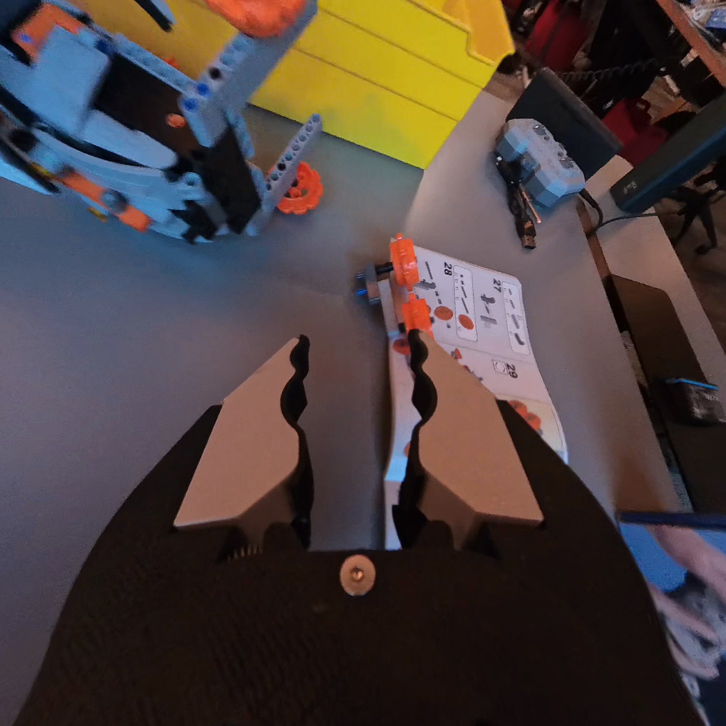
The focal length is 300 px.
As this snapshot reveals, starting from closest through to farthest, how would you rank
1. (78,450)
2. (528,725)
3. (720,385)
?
(528,725) < (78,450) < (720,385)

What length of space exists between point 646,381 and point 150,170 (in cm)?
41.4

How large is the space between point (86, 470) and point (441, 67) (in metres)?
0.326

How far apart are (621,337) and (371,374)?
0.281m

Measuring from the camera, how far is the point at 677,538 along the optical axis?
18.4 centimetres

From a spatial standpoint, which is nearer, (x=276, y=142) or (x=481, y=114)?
(x=276, y=142)

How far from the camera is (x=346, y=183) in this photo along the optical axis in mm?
256

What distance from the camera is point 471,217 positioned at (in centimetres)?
29.5

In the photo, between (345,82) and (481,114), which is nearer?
(345,82)

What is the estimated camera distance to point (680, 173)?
1.193ft

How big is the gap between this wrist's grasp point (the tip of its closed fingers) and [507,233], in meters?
0.241

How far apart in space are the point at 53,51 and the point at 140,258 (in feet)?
0.275

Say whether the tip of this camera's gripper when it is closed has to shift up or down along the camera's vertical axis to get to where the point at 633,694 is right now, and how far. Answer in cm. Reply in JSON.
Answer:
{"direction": "down", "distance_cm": 5.6}

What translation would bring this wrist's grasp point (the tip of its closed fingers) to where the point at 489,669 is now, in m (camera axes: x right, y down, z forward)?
(0.018, 0.054, -0.112)

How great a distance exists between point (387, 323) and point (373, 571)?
0.160 m

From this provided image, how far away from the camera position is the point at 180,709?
3.8cm

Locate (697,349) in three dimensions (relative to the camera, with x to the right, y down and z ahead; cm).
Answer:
(37.5, -1.5, 34.2)

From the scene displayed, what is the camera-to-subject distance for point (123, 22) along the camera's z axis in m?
0.207

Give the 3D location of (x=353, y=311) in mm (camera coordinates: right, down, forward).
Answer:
(-7, -36, 211)

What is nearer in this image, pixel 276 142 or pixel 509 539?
pixel 509 539

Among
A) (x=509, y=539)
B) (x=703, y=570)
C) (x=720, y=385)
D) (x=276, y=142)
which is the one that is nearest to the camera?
(x=509, y=539)

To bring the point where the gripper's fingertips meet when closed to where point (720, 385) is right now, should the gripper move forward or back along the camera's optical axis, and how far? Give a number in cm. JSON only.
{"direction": "forward", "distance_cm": 17.6}

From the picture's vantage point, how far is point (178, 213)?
148 mm

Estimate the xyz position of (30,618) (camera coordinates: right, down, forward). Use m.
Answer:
(-0.122, 0.094, 0.112)

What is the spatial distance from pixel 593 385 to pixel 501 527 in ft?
0.866

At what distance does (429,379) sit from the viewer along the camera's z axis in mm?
102

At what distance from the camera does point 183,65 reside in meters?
0.228
